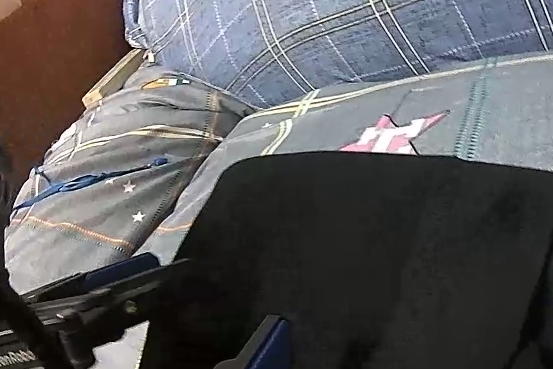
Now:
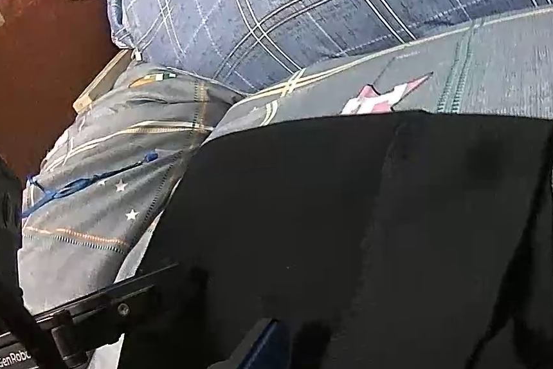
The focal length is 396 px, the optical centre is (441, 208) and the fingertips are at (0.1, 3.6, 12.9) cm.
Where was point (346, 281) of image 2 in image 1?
[383, 307]
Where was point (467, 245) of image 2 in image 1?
[495, 282]
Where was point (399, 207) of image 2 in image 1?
[434, 246]
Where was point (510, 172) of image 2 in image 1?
[531, 221]
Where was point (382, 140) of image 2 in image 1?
[417, 184]
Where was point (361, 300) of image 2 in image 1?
[398, 324]
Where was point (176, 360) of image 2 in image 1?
[193, 363]
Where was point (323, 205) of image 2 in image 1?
[360, 237]
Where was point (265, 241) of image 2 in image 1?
[302, 265]
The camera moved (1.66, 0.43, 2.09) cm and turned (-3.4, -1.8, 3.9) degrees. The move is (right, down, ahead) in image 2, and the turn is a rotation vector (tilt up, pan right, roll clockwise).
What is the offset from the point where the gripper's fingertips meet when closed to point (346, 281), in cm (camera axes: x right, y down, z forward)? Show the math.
In image 1: (383, 307)
Lens distortion: small
With the camera's turn undone = (383, 307) rotated by (3.4, 1.8, -3.9) degrees = (402, 285)
Disparity in x = 402 − 346 = 56 px
Pixels from centre = 402 − 441 = -39 px
Depth = (focal length × move right − pixels from centre × move ahead) / disparity = (396 × 1.66 − (-39) × 2.09) / 56 = (657.36 − (-81.51)) / 56 = 738.87 / 56 = 13.2 cm
Right of the camera = (x − centre x) × depth / focal length = (346 − 441) × 13.2 / 396 = -3.2 cm
Down from the camera = (y − centre y) × depth / focal length = (281 − 208) × 13.2 / 396 = 2.4 cm
From the fingertips = (right, down, depth) − fingertips = (-3.2, 2.4, 13.2) − (0.1, 3.6, 12.9) = (-3.3, -1.2, 0.3) cm
Is that point where the fingertips would close? maybe
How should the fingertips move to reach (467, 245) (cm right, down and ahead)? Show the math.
In image 1: (495, 282)
Lens distortion: small
With the camera's turn undone = (495, 282) rotated by (3.4, 1.8, -3.9) degrees = (511, 254)
Disparity in x = 511 − 467 = 44 px
Pixels from centre = 511 − 441 = 70 px
Depth = (focal length × move right − pixels from centre × move ahead) / disparity = (396 × 1.66 − 70 × 2.09) / 44 = (657.36 − 146.3) / 44 = 511.06 / 44 = 11.6 cm
Right of the camera = (x − centre x) × depth / focal length = (467 − 441) × 11.6 / 396 = 0.8 cm
Down from the camera = (y − centre y) × depth / focal length = (245 − 208) × 11.6 / 396 = 1.1 cm
From the fingertips = (right, down, depth) − fingertips = (0.8, 1.1, 11.6) − (0.1, 3.6, 12.9) = (0.7, -2.5, -1.3) cm
Is that point where the fingertips would close? no
